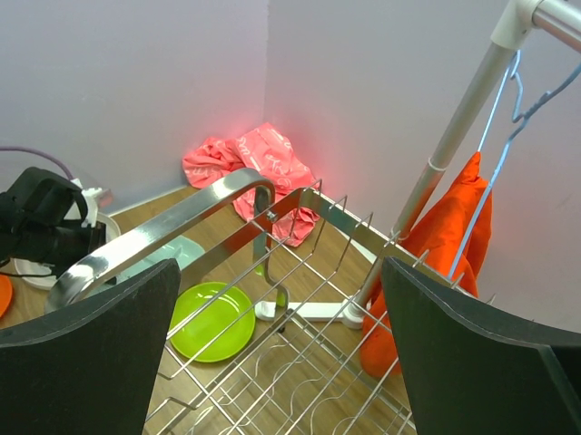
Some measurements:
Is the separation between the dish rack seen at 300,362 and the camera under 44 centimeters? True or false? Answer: False.
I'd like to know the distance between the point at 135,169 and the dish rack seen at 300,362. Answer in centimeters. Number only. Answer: 54.4
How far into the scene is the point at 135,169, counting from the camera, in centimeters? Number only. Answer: 79.7
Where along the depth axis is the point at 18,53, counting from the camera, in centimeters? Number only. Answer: 53.4
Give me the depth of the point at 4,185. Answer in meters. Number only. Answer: 0.642
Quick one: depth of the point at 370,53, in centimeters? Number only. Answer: 61.0
